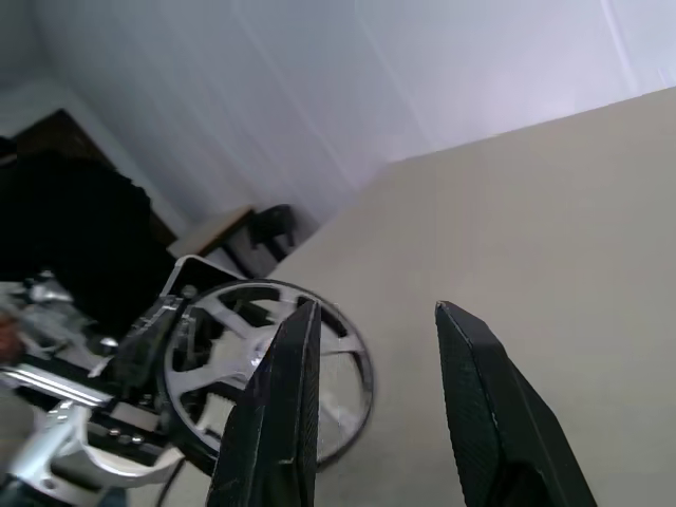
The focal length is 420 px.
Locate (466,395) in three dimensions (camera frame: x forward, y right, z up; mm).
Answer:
(78, 25, -27)

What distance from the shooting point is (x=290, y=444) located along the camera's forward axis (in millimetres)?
62

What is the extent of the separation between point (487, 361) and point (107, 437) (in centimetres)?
22.1

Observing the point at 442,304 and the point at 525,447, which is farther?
the point at 442,304

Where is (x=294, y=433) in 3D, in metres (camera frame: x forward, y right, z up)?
(0.064, -0.006, -0.028)

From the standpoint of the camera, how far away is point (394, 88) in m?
0.88

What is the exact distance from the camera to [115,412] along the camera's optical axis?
0.702 ft

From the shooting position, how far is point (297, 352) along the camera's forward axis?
80mm

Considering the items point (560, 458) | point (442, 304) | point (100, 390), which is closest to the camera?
point (560, 458)

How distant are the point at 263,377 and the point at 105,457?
20.7 cm

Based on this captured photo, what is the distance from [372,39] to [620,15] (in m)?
0.44

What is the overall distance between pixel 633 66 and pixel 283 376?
70.7cm

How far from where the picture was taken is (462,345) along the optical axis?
8.4cm

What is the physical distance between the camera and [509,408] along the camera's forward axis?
0.07m

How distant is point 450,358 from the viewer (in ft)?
0.29

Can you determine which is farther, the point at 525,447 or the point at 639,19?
the point at 639,19

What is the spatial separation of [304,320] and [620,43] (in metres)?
0.68

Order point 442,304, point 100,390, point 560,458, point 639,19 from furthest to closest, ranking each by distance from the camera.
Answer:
point 639,19, point 100,390, point 442,304, point 560,458

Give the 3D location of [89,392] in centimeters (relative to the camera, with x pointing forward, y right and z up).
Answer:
(18.9, -11.1, -6.4)

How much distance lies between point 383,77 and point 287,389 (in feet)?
2.98

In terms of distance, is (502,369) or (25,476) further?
(25,476)

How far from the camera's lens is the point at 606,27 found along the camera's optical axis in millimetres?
560

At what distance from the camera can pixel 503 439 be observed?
6.4 cm
